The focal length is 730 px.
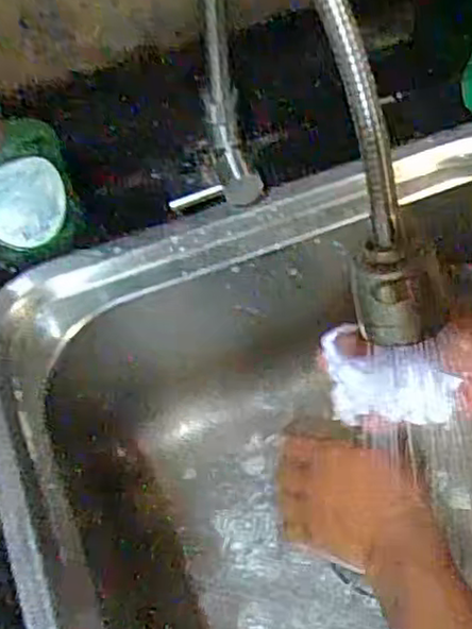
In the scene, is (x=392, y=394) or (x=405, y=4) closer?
(x=392, y=394)

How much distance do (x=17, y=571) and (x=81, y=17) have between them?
0.363 metres

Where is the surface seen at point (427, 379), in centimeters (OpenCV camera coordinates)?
(12.4, 4.2, 46.0)

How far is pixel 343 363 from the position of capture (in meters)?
0.492

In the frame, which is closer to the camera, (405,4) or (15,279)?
(15,279)

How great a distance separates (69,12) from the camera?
510 millimetres

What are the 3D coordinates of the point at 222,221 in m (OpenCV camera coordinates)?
(-0.010, -0.072, 0.580)

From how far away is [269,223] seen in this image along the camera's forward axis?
1.914 feet

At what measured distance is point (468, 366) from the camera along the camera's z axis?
45.0 cm

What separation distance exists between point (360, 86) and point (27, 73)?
270 mm

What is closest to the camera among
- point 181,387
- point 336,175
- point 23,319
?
point 23,319

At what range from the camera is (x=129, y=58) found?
544 mm

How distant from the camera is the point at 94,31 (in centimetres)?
52.3

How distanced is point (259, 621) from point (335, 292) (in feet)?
0.954

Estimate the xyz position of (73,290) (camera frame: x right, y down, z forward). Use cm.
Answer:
(-12.0, -1.7, 55.4)

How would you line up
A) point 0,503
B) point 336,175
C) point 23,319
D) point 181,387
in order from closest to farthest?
point 0,503 → point 23,319 → point 336,175 → point 181,387

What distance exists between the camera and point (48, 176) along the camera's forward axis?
0.516 meters

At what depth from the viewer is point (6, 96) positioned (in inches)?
20.55

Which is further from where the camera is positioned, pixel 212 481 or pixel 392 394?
pixel 212 481

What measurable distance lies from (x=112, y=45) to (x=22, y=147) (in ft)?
0.320

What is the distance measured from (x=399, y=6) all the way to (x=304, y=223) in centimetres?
21.8

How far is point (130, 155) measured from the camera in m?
0.583

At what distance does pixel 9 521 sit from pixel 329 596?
29.0cm
